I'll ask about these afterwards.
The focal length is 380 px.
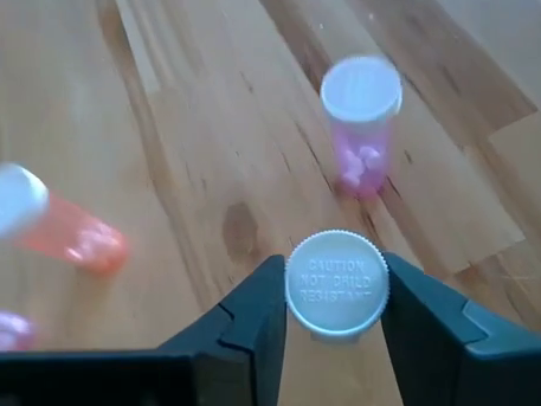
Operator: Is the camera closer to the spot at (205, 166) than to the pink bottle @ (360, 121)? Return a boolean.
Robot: false
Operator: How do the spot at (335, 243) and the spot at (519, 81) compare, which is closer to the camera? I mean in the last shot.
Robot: the spot at (335, 243)
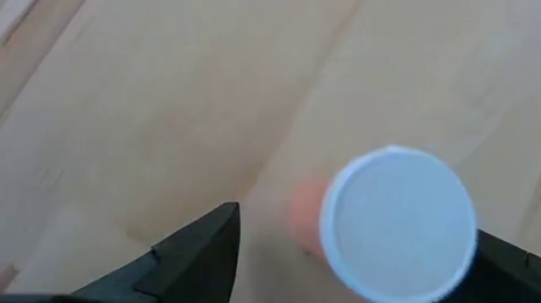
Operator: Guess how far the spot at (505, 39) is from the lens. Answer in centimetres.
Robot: approx. 15.1 centimeters
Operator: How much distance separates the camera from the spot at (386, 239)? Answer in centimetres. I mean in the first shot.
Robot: approx. 16.6 centimeters
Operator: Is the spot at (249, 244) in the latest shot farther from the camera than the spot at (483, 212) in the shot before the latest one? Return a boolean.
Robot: false
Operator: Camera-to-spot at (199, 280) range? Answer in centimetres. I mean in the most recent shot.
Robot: approx. 7.3 centimeters
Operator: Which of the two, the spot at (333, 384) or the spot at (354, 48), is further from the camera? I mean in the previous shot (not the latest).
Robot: the spot at (354, 48)
